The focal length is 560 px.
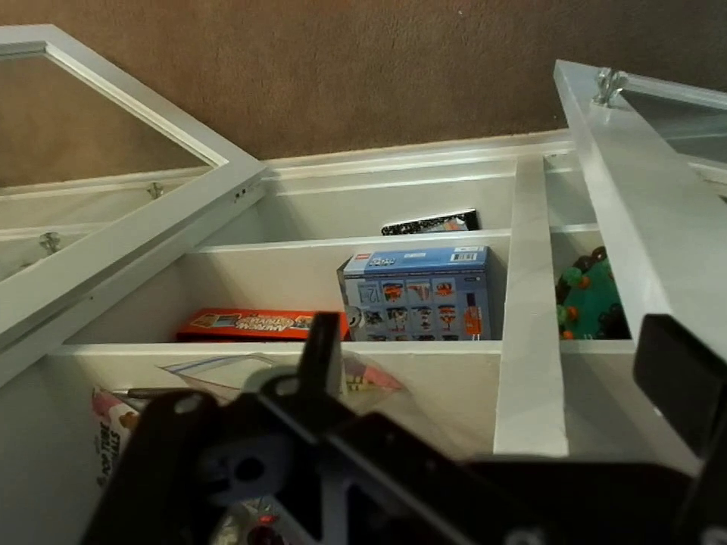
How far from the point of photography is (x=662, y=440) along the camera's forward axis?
0.476 meters

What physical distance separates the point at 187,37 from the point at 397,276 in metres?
0.764

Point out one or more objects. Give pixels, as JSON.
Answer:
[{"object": "clear knob", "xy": [608, 86]}]

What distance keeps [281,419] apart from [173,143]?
1.064 m

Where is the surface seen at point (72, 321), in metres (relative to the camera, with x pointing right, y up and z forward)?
(-0.340, -0.057, 0.663)

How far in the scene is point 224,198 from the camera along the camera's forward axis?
98.5cm

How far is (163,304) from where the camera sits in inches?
33.34

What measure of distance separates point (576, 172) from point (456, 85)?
0.931ft

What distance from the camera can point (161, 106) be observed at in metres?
1.095

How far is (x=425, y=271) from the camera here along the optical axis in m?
0.721

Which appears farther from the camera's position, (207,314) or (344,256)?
(207,314)

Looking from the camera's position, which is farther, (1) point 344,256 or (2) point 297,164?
(2) point 297,164

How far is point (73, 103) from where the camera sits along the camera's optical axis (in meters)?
1.295

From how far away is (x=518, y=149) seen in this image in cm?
102.1

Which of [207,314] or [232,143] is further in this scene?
[232,143]

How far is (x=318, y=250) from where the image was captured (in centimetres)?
81.9

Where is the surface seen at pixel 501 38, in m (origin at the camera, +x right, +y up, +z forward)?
(0.252, 0.427, 1.005)

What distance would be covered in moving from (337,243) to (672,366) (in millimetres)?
693
